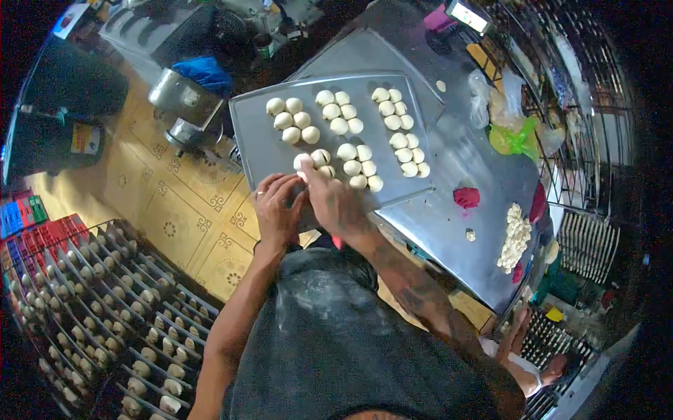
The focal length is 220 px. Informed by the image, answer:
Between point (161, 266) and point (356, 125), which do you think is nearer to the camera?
point (356, 125)

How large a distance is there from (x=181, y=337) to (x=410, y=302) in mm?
1097

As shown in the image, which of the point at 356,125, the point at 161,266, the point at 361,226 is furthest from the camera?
the point at 161,266

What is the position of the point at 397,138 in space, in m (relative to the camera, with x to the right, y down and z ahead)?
(0.164, -0.177, 0.465)

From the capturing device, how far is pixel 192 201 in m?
1.183

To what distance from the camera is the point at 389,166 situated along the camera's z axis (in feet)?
1.610

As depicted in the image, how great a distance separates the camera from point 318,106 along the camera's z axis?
45.2 centimetres

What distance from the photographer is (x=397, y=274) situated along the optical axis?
14.46 inches

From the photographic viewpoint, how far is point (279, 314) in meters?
0.307

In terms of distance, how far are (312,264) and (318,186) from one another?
0.598ft

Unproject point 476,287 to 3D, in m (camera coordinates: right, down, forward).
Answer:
(0.696, 0.342, 0.784)

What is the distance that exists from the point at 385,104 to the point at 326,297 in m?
0.433

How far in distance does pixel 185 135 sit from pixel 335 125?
1.566ft

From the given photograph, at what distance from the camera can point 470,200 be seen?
65.2 cm

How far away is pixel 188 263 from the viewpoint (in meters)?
1.235

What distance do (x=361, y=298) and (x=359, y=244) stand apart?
0.098 meters

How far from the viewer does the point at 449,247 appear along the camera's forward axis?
2.261ft

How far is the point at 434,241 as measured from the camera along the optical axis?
0.670m

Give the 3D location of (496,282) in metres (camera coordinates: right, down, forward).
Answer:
(0.877, 0.357, 0.824)

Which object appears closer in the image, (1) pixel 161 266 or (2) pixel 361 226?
(2) pixel 361 226

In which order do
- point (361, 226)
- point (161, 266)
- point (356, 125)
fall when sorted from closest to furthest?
point (361, 226), point (356, 125), point (161, 266)

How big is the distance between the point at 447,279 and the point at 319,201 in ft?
4.855
